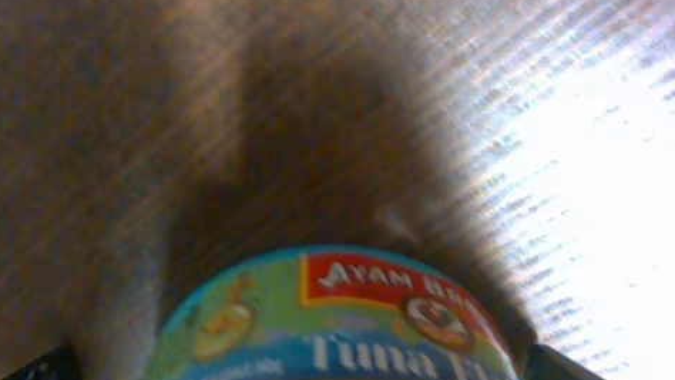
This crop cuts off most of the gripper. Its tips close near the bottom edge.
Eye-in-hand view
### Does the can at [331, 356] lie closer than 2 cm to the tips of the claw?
nope

